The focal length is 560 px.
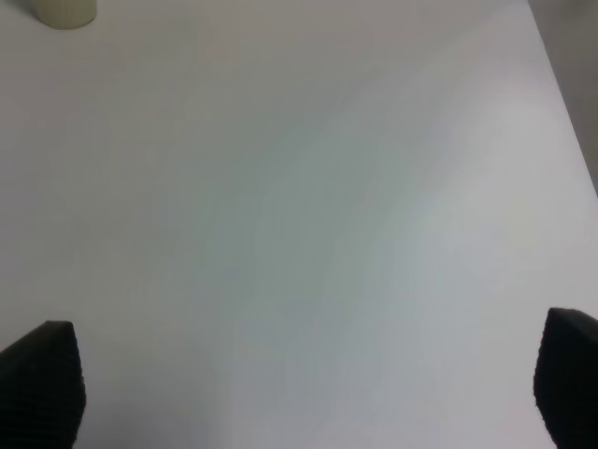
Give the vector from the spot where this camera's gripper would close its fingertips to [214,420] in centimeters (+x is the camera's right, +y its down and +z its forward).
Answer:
(-5.0, 7.6, 19.4)

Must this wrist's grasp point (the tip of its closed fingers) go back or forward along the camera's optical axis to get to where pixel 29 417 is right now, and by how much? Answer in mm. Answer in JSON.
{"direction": "back", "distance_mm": 24}

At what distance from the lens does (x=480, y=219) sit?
422mm

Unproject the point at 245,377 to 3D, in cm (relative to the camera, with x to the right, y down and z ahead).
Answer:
(-3.0, 8.7, 33.0)

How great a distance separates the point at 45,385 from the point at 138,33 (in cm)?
47.0

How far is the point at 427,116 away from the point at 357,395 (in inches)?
10.28

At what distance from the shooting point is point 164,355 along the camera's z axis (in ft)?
1.095

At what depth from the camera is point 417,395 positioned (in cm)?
33.3

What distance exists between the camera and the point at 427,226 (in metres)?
0.413

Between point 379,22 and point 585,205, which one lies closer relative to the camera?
point 585,205

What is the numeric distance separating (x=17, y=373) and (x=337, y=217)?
1.075 feet

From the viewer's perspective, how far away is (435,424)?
1.063 ft

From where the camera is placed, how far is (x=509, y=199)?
0.437 m

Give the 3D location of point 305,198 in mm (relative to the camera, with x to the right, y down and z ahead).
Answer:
(6, -22, 417)

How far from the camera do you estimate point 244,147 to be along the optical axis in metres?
0.443

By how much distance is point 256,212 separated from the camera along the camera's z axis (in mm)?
405

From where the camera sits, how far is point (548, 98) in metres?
0.518

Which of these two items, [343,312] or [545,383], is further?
[343,312]

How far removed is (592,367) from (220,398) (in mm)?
248

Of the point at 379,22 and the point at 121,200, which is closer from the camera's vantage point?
the point at 121,200

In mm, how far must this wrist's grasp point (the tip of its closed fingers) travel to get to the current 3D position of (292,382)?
220

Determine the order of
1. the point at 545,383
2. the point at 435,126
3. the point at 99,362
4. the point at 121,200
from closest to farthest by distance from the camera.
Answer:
1. the point at 545,383
2. the point at 99,362
3. the point at 121,200
4. the point at 435,126

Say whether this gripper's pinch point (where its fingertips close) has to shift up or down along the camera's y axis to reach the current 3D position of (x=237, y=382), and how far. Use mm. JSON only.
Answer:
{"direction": "down", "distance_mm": 59}

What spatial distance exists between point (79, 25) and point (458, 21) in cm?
36.5

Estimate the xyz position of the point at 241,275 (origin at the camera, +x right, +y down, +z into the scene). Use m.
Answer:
(-0.037, 0.031, 0.372)

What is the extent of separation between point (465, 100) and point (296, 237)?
0.222 m

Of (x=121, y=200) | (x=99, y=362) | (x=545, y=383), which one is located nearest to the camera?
(x=545, y=383)
